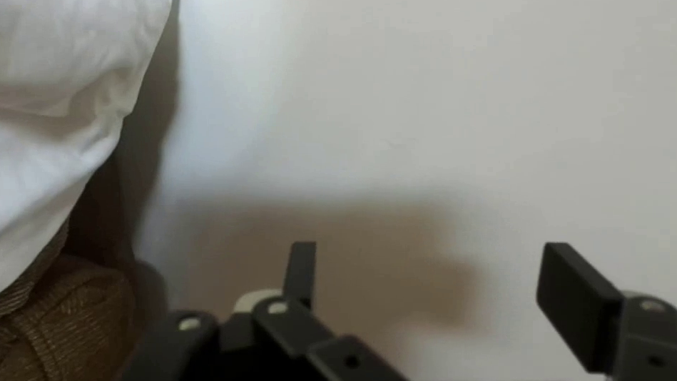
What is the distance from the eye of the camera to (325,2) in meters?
0.28

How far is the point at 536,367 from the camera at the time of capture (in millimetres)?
287

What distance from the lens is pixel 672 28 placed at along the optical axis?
22.5 cm

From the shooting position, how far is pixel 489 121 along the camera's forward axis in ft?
0.86

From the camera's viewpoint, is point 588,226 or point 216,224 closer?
point 588,226

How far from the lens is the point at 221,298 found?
38.8 cm

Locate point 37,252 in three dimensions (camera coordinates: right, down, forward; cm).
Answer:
(-15.9, 3.3, 27.3)

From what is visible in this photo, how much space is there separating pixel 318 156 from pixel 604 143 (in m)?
0.15

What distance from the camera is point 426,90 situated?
27.2cm

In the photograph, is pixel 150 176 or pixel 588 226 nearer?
pixel 588 226

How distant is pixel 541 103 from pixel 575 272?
0.13 meters

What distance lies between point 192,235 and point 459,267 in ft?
0.65

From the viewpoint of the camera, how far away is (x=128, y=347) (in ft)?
1.16

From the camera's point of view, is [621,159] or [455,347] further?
[455,347]

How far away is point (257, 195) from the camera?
1.128 feet

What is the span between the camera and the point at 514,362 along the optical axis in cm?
29.2

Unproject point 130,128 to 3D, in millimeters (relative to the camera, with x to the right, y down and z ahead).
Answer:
(-150, -45, 379)

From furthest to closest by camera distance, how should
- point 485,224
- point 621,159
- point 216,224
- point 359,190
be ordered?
point 216,224 > point 359,190 > point 485,224 > point 621,159

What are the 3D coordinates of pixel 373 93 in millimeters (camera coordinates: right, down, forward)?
(19, -52, 284)

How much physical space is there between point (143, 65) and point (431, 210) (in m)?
0.17

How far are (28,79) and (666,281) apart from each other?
281 mm

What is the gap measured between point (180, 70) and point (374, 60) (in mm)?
138

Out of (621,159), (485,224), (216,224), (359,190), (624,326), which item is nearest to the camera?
(624,326)
